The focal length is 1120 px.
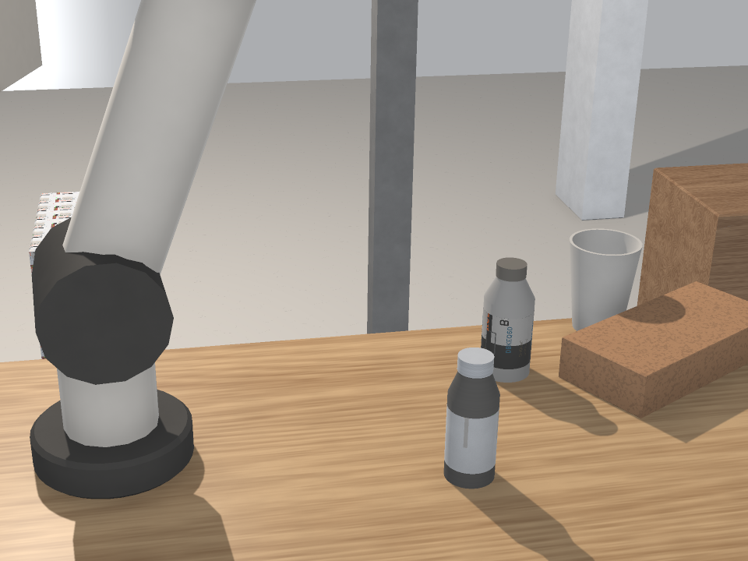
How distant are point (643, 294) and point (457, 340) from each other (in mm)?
1587

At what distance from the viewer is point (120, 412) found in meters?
0.931

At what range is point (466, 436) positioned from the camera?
93.3 cm

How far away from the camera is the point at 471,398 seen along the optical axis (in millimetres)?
920

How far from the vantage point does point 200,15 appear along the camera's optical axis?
82.2 centimetres

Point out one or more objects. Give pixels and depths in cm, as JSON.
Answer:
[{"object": "cup", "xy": [601, 273], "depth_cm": 117.8}, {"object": "box", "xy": [659, 348], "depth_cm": 109.5}]

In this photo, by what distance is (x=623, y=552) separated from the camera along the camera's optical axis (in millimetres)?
877

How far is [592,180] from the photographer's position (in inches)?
144.72

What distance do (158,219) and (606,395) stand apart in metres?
0.475

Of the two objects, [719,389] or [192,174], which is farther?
[719,389]

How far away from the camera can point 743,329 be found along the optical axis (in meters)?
1.137

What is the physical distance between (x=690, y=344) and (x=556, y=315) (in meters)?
1.970

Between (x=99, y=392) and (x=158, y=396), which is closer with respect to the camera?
(x=99, y=392)

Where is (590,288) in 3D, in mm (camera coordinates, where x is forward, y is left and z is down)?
(1192, -230, 9)

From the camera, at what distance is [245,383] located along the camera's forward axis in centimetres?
111.3

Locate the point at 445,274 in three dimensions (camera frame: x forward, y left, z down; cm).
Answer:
(330.6, -21.0, -1.7)

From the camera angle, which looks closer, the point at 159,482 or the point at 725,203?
the point at 159,482

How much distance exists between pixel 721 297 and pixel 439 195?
274.7 cm
